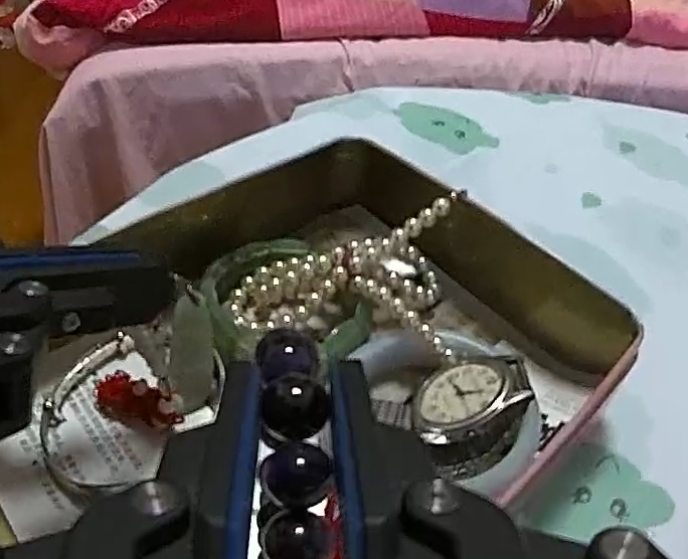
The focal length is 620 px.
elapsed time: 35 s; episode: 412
### What distance separates the wristwatch at pixel (x=473, y=393) from the camera? Answer in a sentence.
The camera depth at the wristwatch at pixel (x=473, y=393) is 193 millimeters.

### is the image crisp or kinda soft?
Somewhat soft and grainy

### Calculate the distance from the wristwatch at pixel (x=473, y=393) to the open tin at pixel (x=508, y=257). Answer in a sentence.
distance from the wristwatch at pixel (x=473, y=393) to the open tin at pixel (x=508, y=257) is roughly 57 millimeters

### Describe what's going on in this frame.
A gripper is holding a string of dark, shiny beads over an open tin of jewelry. The tin sits on a pale surface with a green pattern, and pink fabric is visible behind it.

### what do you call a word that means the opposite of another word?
An antonym

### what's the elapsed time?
35 s

### Which one is deeper in the image, the open tin at pixel (x=508, y=257) or the spot at (x=32, y=160)? Answer in a sentence.
Of the spot at (x=32, y=160) and the open tin at pixel (x=508, y=257), the one farther from the camera is the spot at (x=32, y=160).

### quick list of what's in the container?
Pearl-like beads, bangles, a watch, dark beads, red beaded piece, printed paper

